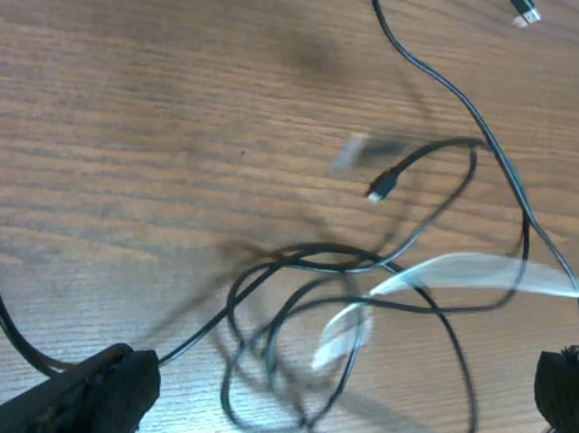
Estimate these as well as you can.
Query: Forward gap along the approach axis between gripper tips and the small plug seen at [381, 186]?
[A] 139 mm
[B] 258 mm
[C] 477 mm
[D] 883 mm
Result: [B]
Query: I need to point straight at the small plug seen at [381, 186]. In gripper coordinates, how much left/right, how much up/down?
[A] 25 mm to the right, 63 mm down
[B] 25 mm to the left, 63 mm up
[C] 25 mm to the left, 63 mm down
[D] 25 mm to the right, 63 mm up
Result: [A]
